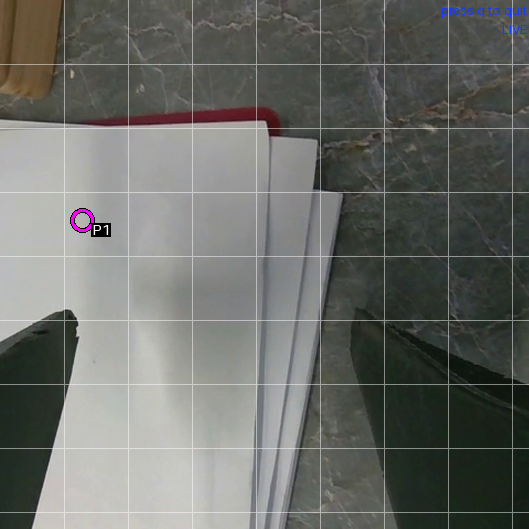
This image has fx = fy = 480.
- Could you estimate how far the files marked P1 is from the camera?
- about 7.2 in
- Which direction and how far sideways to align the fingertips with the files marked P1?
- left 2.0 in
